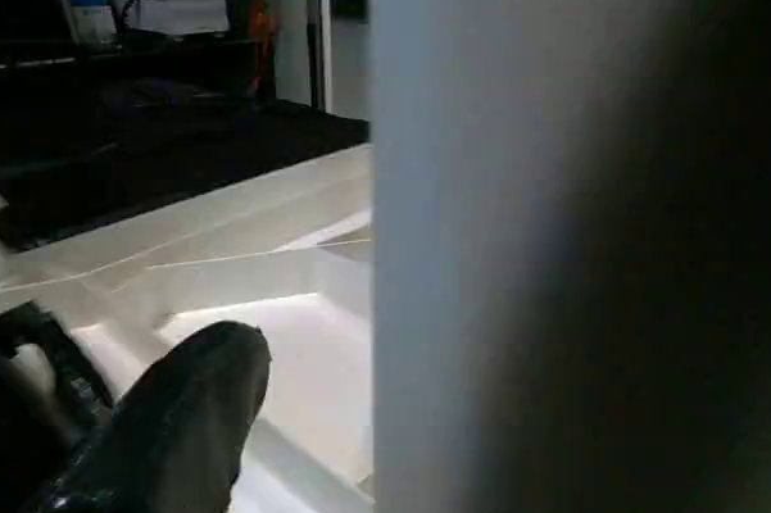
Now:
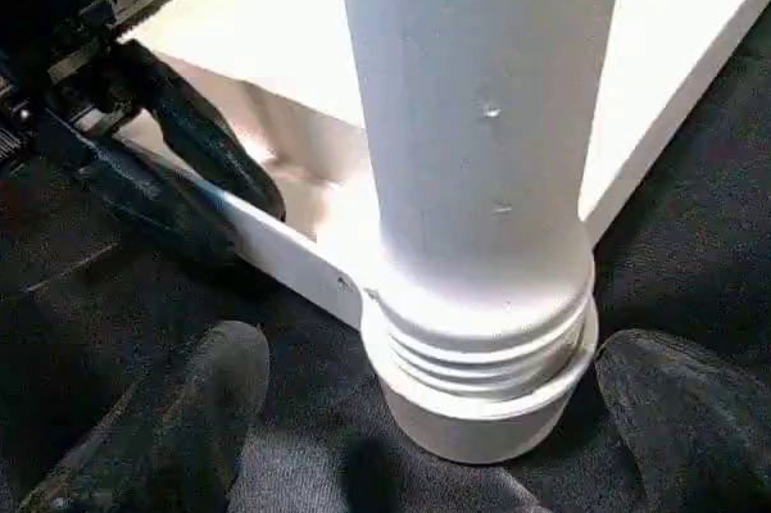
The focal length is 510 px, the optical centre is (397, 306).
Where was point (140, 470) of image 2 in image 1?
on the gripper
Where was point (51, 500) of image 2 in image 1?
on the gripper
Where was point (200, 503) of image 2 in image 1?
on the gripper
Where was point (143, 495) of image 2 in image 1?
on the gripper
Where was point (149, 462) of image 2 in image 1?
on the gripper
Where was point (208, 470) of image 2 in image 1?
on the gripper
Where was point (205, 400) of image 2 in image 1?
on the gripper
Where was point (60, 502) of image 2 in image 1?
on the gripper
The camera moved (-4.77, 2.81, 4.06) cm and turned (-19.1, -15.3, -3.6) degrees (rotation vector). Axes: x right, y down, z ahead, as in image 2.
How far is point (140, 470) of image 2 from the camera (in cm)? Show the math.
In image 1: it moves with the camera, so can't triangulate
Depth ≈ 6.2 cm
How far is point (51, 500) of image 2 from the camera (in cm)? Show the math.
In image 1: it moves with the camera, so can't triangulate
Depth ≈ 5.9 cm
